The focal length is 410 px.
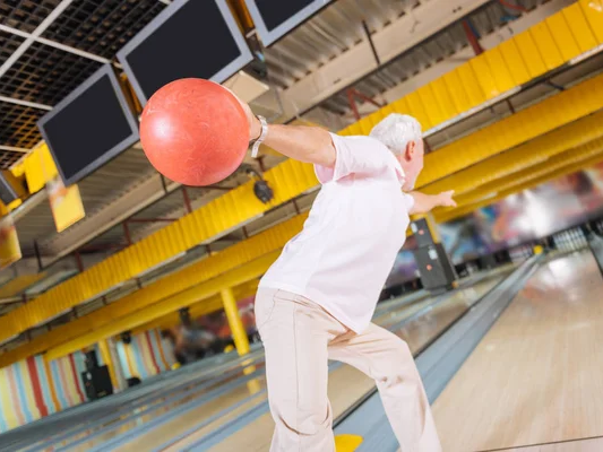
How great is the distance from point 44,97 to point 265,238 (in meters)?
6.94

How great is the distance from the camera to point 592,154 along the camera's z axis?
10981 millimetres

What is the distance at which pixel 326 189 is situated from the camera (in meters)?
1.31

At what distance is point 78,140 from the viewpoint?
449 cm

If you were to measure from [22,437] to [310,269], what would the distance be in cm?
1080

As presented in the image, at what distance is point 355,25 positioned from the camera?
18.9 feet

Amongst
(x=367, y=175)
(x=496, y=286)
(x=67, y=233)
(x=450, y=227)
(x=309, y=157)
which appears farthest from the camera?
(x=450, y=227)

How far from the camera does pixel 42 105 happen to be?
16.1 feet

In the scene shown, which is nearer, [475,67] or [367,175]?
[367,175]

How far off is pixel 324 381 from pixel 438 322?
4327 millimetres

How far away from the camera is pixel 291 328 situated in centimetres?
115

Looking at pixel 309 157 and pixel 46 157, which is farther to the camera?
pixel 46 157

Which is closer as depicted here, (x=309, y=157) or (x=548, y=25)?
(x=309, y=157)

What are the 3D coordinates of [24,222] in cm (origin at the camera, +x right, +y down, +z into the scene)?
(-578, -8, 872)

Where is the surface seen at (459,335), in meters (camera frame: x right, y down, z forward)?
(1.52, 1.05, 3.87)

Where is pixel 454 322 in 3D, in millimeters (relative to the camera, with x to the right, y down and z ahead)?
(1769, 1119, 4672)

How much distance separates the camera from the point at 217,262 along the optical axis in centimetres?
1167

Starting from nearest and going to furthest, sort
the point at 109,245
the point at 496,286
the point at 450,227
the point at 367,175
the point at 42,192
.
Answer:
the point at 367,175
the point at 42,192
the point at 496,286
the point at 109,245
the point at 450,227

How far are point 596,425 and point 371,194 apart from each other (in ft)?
4.07

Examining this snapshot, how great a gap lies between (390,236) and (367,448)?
118 centimetres

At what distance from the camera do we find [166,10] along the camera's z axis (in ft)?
12.1

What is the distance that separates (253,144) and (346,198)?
1.16 feet

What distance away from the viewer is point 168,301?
13.5 meters
